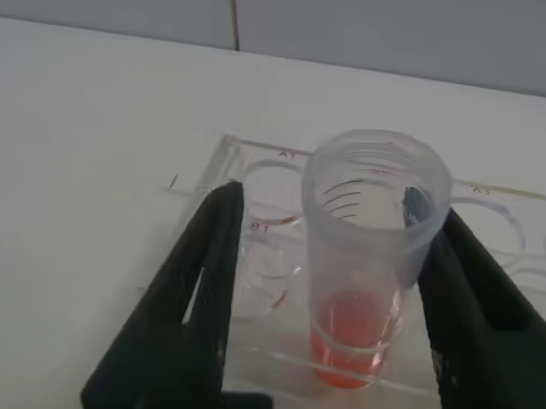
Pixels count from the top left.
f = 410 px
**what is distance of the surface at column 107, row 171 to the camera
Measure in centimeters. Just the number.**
26.0

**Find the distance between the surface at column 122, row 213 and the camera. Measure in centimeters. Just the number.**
23.7

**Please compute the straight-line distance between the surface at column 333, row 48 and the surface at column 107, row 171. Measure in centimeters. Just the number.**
19.0

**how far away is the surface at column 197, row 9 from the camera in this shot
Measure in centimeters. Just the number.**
32.2

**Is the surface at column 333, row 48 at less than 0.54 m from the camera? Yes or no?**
Yes

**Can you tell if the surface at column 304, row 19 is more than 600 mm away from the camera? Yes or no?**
No

